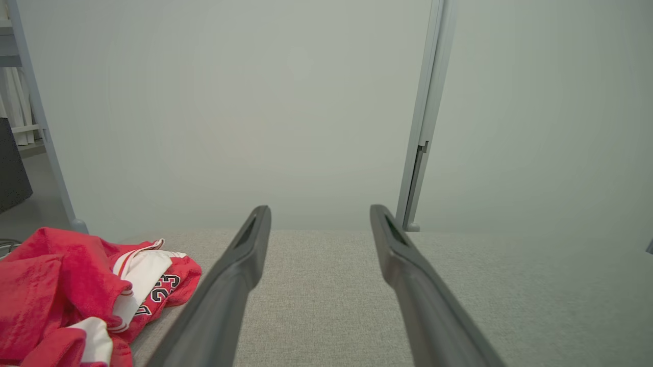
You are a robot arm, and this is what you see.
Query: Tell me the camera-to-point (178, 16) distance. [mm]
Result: about 547 mm
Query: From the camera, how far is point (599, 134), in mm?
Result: about 709 mm
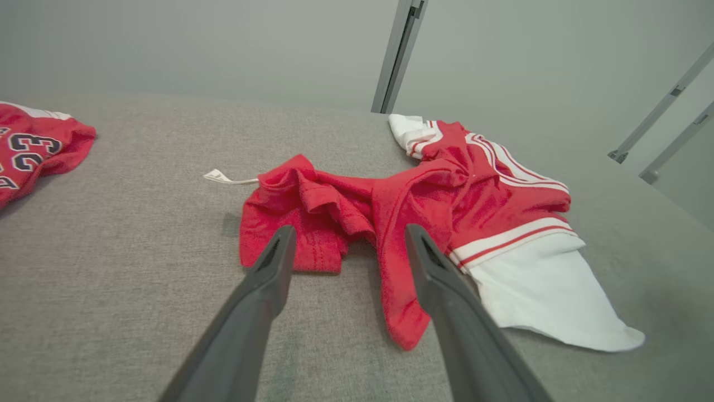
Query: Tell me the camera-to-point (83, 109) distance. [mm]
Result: about 284 mm
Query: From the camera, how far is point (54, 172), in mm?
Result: about 200 mm
